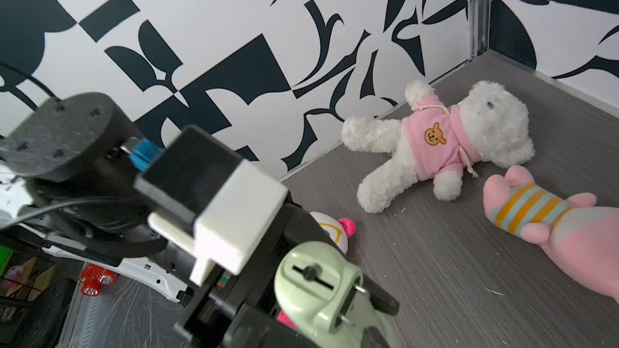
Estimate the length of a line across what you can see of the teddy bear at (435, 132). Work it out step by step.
Real span ~ 20.3 cm
Opposite edges: (427, 83), (447, 200)
Span in the image = sqrt((447 - 427)**2 + (200 - 83)**2) = 119 px
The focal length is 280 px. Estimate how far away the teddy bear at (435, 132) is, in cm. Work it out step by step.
Distance = focal length * real span / span in the image = 280 * 20.3 / 119 = 47.8 cm
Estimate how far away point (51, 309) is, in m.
1.076
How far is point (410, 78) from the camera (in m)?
0.739
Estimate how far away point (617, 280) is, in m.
0.301
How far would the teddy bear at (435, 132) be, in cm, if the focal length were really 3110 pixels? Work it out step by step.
Distance = focal length * real span / span in the image = 3110 * 20.3 / 119 = 530.5 cm
